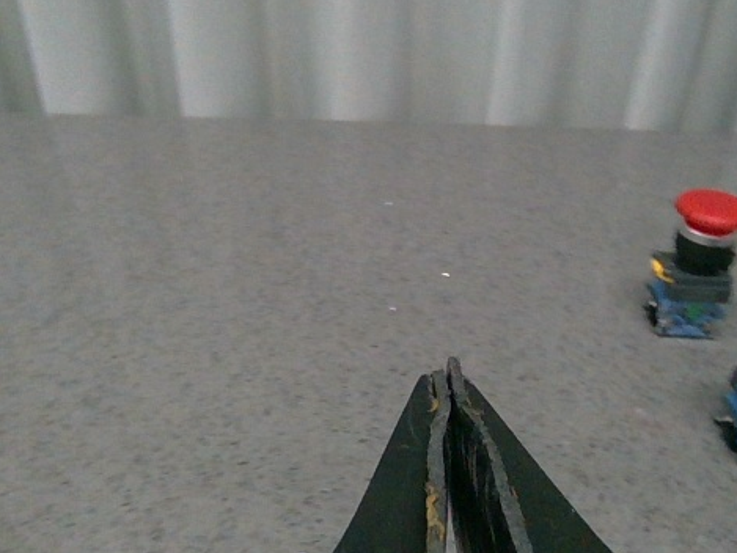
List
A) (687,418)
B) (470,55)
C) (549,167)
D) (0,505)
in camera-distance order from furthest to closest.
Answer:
(470,55) → (549,167) → (687,418) → (0,505)

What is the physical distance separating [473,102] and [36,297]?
44.0 cm

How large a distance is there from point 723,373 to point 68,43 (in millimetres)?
639

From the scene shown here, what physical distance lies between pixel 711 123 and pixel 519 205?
29.7 centimetres

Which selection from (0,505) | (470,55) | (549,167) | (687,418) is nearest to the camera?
(0,505)

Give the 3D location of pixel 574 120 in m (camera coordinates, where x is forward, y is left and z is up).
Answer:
(0.640, -0.213, 0.162)

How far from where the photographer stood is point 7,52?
66.1 centimetres

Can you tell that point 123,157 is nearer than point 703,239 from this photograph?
No

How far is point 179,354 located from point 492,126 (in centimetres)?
44.5

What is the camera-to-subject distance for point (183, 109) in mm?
653

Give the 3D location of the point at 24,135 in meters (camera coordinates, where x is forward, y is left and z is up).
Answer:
(0.629, 0.348, 0.142)

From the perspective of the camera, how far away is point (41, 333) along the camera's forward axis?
0.35m

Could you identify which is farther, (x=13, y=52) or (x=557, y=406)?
(x=13, y=52)

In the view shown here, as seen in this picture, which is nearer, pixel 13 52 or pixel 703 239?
pixel 703 239

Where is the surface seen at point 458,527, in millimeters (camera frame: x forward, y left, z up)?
(87, -12, -35)

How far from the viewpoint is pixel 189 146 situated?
1.987 feet

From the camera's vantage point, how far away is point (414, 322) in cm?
35.7

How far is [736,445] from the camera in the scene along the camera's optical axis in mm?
277

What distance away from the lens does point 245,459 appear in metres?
0.27

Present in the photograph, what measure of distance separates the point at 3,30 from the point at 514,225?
564 mm

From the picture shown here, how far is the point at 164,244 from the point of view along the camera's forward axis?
1.432ft

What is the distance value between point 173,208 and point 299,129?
0.21 metres

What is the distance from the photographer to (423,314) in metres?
0.36
